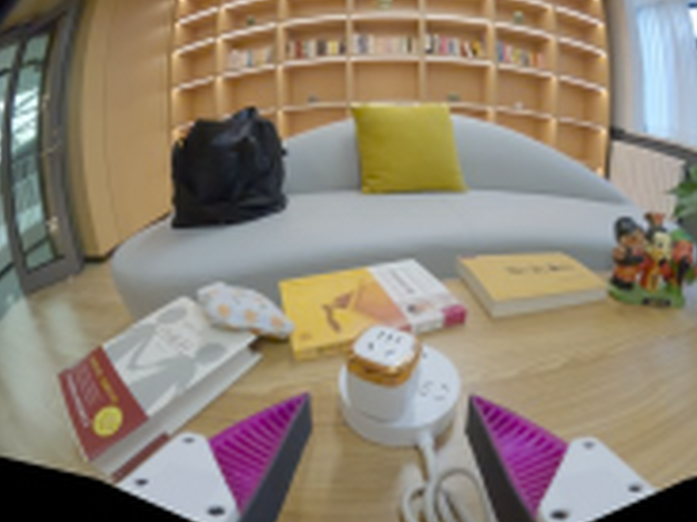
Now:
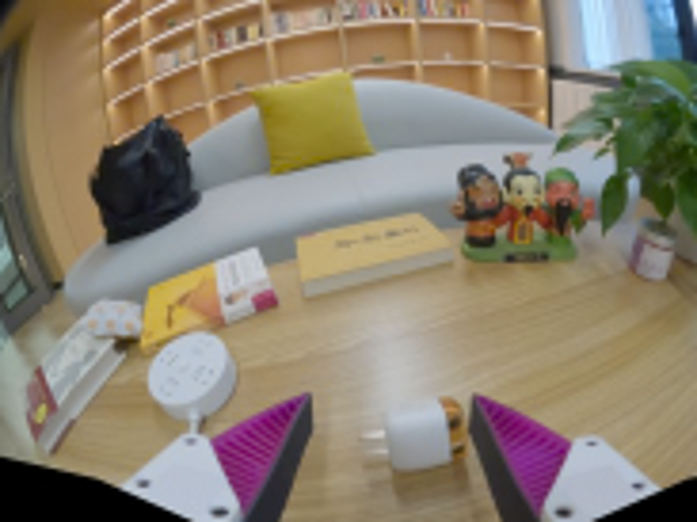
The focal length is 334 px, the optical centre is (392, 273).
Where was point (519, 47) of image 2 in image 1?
[584, 105]
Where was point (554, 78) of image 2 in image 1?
[614, 139]
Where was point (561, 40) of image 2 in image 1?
[624, 101]
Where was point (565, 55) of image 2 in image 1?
[626, 117]
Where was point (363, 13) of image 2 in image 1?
[443, 49]
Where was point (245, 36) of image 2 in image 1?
[324, 50]
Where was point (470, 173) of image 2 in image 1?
[625, 224]
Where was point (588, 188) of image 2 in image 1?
hidden
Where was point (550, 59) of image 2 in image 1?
[612, 119]
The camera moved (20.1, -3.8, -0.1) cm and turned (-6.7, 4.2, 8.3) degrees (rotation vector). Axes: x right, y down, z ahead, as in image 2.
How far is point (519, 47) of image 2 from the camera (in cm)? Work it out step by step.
Same point in image 1: (584, 105)
Lens distortion: too large to triangulate
Depth by eye ≈ 235.7 cm
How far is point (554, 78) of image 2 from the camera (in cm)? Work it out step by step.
Same point in image 1: (614, 139)
Lens distortion: too large to triangulate
Depth by eye ≈ 236.0 cm
